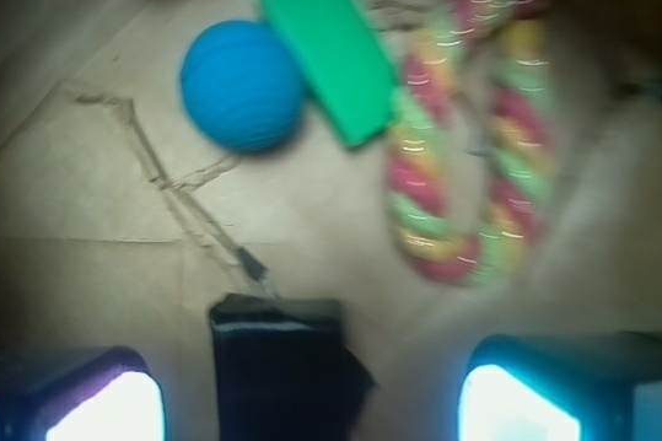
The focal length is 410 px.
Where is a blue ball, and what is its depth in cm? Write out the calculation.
Pixel: (242, 86)
Edges: (203, 32), (280, 143)
Span in the image = sqrt((280 - 203)**2 + (143 - 32)**2) = 135 px
Actual span ~ 4.3 cm
Depth = focal length * actual span / span in the image = 410 * 4.3 / 135 = 13.1 cm
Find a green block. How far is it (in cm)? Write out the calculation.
Pixel: (328, 48)
Edges: (303, 71), (372, 31)
Span in the image = sqrt((372 - 303)**2 + (71 - 31)**2) = 80 px
Actual span ~ 2.8 cm
Depth = focal length * actual span / span in the image = 410 * 2.8 / 80 = 14.3 cm
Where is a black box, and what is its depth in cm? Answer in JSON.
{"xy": [279, 380], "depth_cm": 13.7}
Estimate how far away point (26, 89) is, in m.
0.150
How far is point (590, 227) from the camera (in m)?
0.140
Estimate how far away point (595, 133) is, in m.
0.145
